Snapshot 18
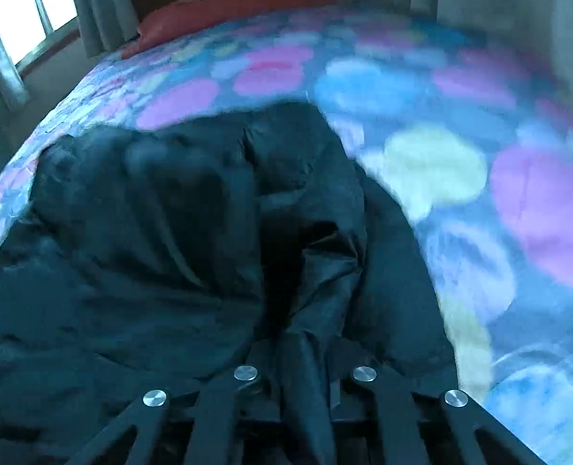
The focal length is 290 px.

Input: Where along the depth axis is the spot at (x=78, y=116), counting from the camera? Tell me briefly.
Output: 59.7 centimetres or so.
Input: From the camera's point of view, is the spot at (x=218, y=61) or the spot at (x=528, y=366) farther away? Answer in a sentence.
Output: The farther one is the spot at (x=218, y=61).
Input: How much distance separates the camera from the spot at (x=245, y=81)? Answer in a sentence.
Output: I'd say 43.0 centimetres.
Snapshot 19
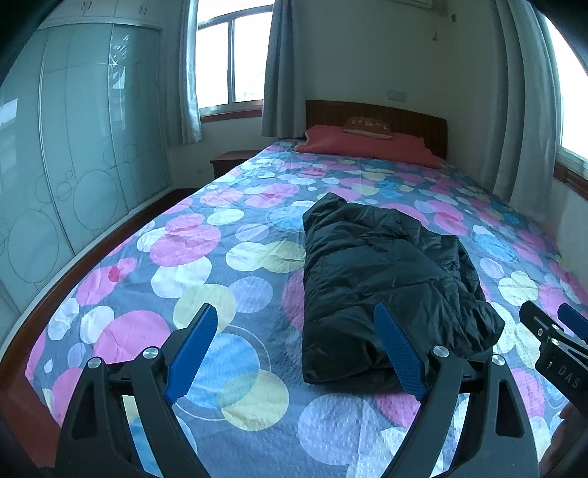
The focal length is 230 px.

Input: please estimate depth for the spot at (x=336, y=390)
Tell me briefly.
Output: Approximately 21.9 centimetres.
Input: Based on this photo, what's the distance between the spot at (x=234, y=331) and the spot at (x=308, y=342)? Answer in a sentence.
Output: It's about 11.6 centimetres.
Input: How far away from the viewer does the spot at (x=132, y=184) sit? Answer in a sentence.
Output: I'd say 172.9 centimetres.
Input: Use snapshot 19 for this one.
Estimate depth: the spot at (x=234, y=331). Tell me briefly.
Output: Looks like 29.0 centimetres.
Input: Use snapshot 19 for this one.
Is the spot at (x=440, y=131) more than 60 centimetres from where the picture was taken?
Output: Yes.
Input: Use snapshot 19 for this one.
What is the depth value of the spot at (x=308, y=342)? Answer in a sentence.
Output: I'd estimate 22.8 centimetres.
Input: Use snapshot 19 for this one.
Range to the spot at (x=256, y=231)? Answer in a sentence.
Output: Its depth is about 51.4 centimetres.
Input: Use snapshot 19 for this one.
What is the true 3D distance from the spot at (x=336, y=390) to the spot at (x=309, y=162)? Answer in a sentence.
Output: My estimate is 110.0 centimetres.
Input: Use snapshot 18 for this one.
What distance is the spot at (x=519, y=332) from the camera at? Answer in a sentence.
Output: I'd estimate 13.7 centimetres.
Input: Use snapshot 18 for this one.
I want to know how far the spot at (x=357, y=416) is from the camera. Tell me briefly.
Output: Roughly 6.1 centimetres.
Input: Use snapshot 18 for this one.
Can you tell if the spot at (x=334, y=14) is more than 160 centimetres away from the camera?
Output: No.
